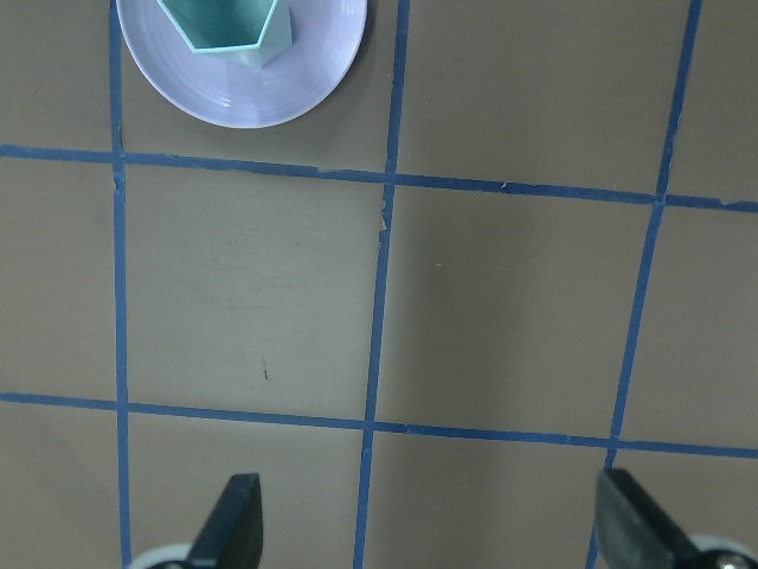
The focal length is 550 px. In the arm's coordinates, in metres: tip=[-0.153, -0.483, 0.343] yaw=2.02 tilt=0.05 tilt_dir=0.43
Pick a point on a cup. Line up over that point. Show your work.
Cup: at (225, 23)
Where the gripper would land: (398, 284)
Error right in the image ≈ -0.141 m
Error up in the image ≈ 0.227 m
Image right, in the arm's axes = (cos(yaw), sin(yaw)) = (cos(2.02), sin(2.02)) = (-0.434, 0.901)
Image up, in the arm's axes = (-sin(yaw), cos(yaw)) = (-0.901, -0.434)
Move = error right × image right + error up × image up = -0.141 × (-0.434, 0.901) + 0.227 × (-0.901, -0.434) = (-0.143, -0.226) m
Goal = tip + move = (-0.153, -0.483) + (-0.143, -0.226) = (-0.296, -0.709) m
Distance to move = √((-0.143)² + (-0.226)²) = 0.267 m
Lined up already (within 0.02 m)? 0.267 ≥ 0.02, so no
